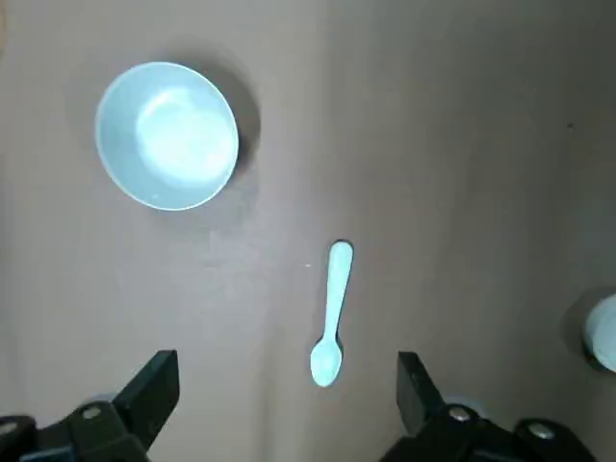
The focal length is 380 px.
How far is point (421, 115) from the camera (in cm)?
34.2
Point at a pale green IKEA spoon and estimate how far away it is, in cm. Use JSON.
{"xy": [325, 356], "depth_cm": 40.0}
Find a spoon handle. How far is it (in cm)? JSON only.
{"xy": [341, 252], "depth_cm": 37.3}
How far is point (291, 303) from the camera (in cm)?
39.2
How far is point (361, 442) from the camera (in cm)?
42.7
